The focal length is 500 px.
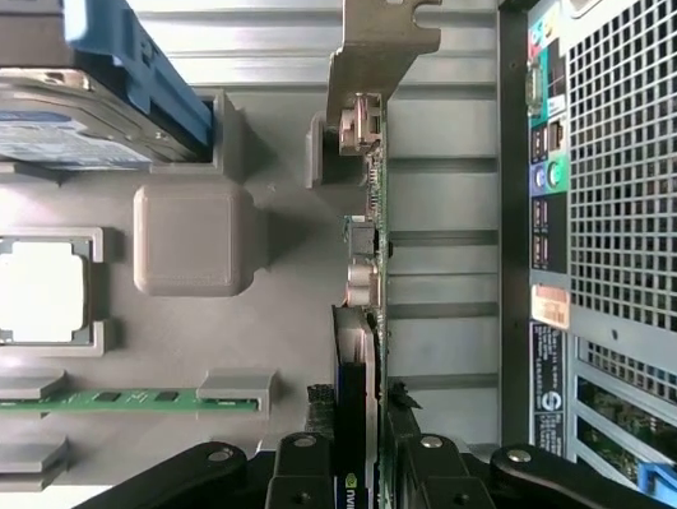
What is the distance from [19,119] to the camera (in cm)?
15.0

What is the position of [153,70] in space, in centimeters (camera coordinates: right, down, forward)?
(-5.5, -5.5, 14.9)

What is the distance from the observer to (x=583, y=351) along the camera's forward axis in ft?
0.82

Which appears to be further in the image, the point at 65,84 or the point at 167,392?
the point at 167,392

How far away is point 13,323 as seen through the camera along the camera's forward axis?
247 millimetres

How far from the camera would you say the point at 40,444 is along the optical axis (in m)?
0.26

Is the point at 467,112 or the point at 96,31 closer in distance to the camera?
the point at 96,31

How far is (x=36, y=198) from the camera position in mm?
259

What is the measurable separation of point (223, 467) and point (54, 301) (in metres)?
0.20

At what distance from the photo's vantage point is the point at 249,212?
0.14m

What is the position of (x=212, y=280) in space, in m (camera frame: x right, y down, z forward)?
(-0.032, 0.007, 0.129)

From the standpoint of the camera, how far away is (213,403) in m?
0.25

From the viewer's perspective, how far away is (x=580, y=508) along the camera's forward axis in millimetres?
85

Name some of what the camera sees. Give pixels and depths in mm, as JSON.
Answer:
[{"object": "gpu", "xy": [358, 373], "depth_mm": 138}]

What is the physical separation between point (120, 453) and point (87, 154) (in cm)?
16.1

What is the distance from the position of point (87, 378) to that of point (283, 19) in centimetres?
22.0

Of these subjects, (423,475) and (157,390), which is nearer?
(423,475)

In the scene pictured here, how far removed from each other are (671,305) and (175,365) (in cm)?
22.7
